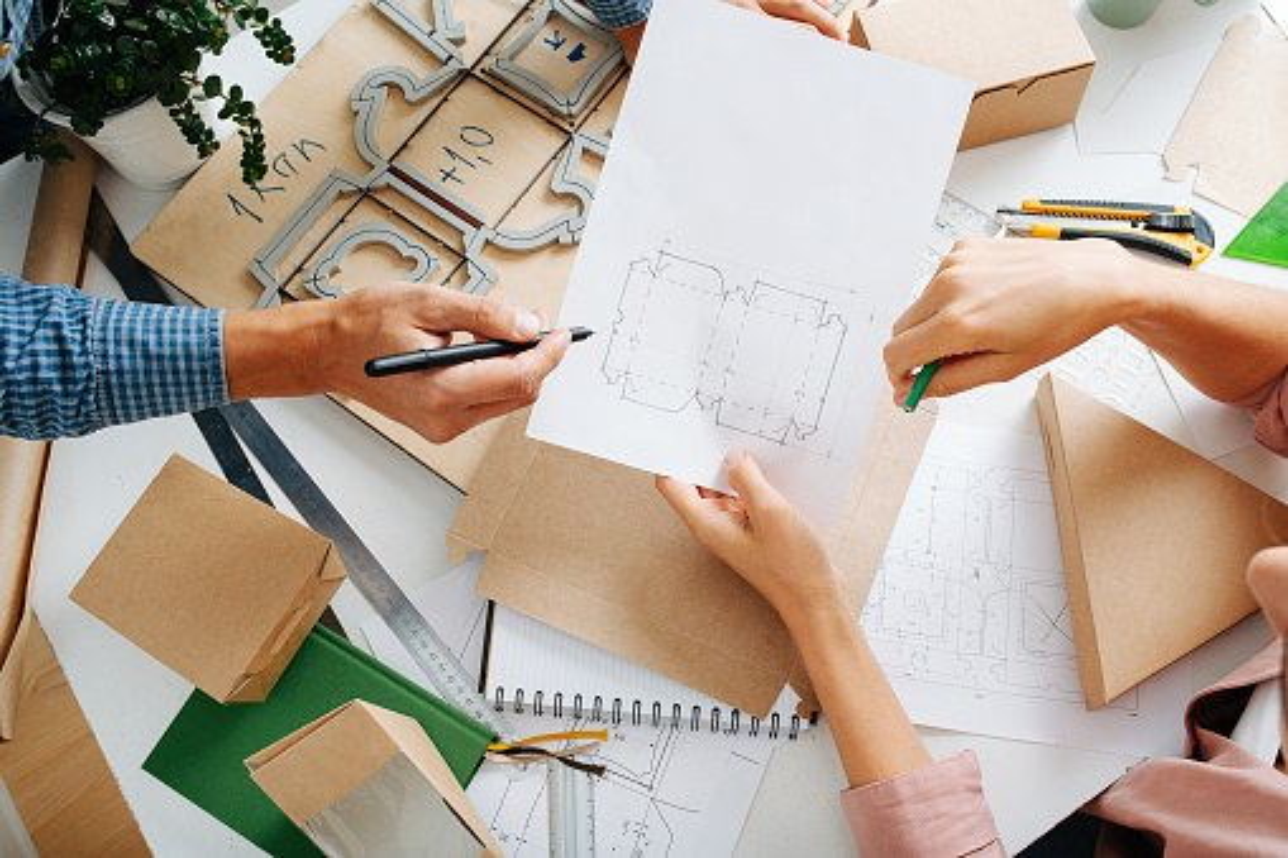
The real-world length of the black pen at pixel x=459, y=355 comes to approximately 12.8 centimetres.
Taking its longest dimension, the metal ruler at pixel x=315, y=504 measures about 46.9 centimetres.
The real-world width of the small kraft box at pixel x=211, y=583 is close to 11.5 centimetres.
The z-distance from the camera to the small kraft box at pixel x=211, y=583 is 76.3 centimetres.
